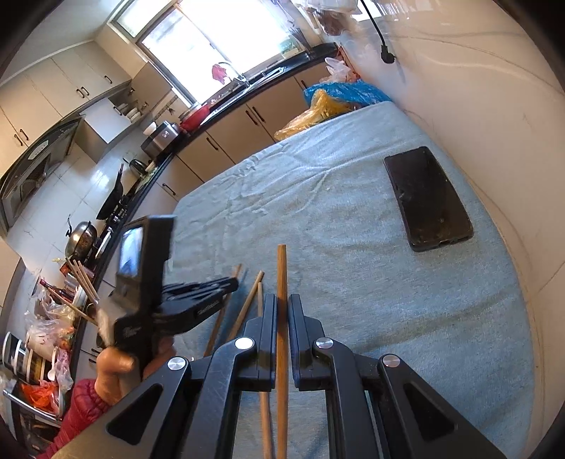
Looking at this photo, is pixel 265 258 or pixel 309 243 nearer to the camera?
pixel 309 243

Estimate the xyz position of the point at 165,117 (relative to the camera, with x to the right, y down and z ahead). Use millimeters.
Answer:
(-1135, -1273, 1696)

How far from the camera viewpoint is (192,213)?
0.55 m

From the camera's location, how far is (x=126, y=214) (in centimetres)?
106.9

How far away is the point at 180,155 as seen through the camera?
151.6cm

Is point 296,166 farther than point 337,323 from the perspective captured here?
Yes

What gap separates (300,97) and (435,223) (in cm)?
131.3

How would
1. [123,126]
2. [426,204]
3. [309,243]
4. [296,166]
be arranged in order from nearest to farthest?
[426,204] → [309,243] → [296,166] → [123,126]

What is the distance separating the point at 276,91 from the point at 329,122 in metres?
0.96

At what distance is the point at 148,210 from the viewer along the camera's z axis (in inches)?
47.13

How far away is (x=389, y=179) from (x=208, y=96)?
2127 millimetres

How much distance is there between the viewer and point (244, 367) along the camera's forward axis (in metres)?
0.07

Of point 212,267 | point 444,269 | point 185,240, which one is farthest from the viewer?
point 185,240

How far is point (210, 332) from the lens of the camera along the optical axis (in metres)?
0.28

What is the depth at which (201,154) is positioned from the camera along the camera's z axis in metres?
1.51

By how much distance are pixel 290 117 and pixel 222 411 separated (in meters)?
1.51

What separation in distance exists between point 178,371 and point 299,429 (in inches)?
6.54

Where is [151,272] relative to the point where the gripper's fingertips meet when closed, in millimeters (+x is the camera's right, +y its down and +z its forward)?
(-104, -14, 24)

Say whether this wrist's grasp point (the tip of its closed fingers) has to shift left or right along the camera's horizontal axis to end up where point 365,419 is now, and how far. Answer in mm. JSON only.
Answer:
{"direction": "right", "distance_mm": 23}

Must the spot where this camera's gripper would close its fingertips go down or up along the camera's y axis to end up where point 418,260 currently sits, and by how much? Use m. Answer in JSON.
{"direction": "up", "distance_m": 0.020}

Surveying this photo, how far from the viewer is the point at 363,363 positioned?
67mm

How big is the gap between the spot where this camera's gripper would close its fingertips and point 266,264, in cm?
16.9

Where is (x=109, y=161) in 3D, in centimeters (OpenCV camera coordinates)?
(-152.3, -74.2, 140.8)

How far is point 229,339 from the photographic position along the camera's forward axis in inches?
9.78

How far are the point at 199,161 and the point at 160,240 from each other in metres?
1.64

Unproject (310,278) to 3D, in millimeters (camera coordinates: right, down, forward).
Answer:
(37, 40, 246)

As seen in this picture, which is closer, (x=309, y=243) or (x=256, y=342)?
(x=256, y=342)
